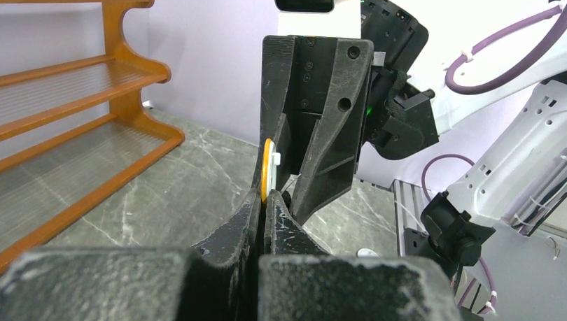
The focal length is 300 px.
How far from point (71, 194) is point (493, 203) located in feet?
2.087

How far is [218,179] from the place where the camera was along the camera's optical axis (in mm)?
614

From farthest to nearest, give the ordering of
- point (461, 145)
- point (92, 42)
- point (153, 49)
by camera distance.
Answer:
1. point (153, 49)
2. point (461, 145)
3. point (92, 42)

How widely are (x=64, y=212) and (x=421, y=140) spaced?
496 millimetres

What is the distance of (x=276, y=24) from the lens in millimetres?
673

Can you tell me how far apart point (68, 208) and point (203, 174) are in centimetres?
23.7

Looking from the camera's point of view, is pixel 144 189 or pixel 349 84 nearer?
pixel 349 84

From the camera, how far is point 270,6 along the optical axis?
660mm

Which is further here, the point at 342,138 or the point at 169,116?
the point at 169,116

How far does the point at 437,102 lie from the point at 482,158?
19.1 cm

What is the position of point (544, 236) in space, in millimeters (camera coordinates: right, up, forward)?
(609, -177, 707)

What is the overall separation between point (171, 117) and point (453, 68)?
0.682 metres

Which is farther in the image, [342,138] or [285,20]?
[285,20]

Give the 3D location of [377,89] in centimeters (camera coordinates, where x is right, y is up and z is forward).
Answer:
(8.8, 6.7, 28.4)

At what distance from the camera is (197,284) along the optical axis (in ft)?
0.123

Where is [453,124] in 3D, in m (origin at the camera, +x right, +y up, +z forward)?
(0.173, 0.036, 0.309)

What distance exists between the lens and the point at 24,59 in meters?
0.489

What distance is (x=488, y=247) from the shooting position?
2.040ft

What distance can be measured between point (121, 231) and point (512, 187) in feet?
1.808

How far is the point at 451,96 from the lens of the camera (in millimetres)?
295

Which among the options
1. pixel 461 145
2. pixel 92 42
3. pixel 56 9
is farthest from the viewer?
pixel 461 145

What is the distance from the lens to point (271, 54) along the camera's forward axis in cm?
19.6

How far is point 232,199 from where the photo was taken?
1.883 feet
